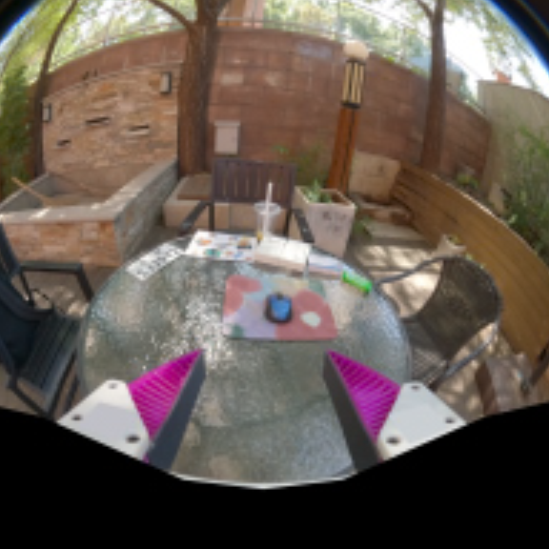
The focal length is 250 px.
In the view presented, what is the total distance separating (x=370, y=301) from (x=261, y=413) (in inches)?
16.50

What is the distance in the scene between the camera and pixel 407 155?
3.310 metres

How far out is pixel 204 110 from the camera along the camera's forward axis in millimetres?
2688

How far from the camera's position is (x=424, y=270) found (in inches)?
89.21

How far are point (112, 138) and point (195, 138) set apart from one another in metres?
1.270

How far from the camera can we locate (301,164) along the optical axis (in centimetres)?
325.5

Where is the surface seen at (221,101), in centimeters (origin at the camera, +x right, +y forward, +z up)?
(-68.4, 269.6, 229.8)

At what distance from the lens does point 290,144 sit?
3.165m

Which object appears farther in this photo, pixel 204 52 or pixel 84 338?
pixel 204 52

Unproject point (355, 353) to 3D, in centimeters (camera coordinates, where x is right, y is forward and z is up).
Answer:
(17.5, 50.0, -16.9)

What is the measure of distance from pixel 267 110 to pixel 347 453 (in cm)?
356.2

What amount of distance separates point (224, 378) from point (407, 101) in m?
4.296

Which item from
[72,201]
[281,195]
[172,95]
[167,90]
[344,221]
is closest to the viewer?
[281,195]

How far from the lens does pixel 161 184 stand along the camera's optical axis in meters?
2.400

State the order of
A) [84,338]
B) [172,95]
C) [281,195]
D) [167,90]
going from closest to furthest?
[84,338] < [281,195] < [167,90] < [172,95]

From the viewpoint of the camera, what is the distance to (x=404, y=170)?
3.107 metres

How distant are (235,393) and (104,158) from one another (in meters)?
3.786

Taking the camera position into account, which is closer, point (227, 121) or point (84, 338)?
point (84, 338)

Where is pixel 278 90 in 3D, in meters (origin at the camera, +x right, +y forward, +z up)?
(0.087, 2.682, 2.459)

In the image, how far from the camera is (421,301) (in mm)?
1846

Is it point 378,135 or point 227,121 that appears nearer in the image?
point 227,121

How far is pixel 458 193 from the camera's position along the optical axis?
2112 millimetres

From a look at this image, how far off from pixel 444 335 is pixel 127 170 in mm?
3867
